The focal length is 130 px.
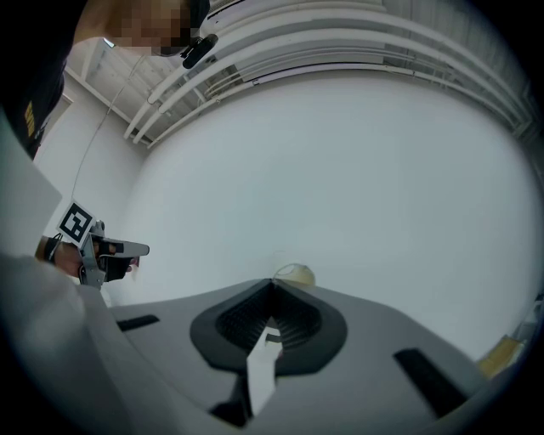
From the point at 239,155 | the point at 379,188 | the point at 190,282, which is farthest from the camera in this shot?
the point at 239,155

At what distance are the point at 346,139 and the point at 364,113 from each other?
0.241 meters

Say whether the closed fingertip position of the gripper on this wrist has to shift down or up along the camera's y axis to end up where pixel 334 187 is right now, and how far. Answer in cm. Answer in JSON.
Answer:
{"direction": "up", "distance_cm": 14.5}

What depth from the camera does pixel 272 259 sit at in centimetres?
38.1

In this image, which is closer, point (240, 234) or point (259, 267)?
point (259, 267)

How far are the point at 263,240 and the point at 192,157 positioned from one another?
0.777 metres

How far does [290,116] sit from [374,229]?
0.646 metres

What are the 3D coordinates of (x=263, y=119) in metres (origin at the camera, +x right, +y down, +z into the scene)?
(-0.052, -0.545, 0.625)

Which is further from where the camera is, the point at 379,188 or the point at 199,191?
the point at 199,191

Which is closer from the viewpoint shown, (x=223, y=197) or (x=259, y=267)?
(x=259, y=267)

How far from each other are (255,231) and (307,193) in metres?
0.216

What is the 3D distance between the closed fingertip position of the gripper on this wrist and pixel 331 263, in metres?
0.291

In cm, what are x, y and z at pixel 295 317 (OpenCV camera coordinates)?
(1.5, 6.8, 7.2)

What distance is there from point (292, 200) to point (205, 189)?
0.437 meters

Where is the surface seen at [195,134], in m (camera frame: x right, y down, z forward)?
(-0.639, -0.668, 0.860)

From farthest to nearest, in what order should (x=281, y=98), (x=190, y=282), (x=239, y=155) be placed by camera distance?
(x=281, y=98) → (x=239, y=155) → (x=190, y=282)

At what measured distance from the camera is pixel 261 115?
2.127 feet

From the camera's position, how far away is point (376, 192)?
340mm

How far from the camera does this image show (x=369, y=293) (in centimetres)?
26.9

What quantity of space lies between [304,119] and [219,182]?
1.686 feet

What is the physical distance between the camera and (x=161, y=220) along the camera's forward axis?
0.655 meters

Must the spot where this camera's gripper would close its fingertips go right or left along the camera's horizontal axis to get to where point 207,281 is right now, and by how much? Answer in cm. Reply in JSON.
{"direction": "left", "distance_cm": 24.3}

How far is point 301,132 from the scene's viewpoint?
506mm

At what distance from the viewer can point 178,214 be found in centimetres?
60.0

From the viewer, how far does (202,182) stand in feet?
1.995

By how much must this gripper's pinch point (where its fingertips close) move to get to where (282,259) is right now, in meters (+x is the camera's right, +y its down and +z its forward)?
(0.035, 0.080, 0.265)

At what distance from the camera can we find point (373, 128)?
405mm
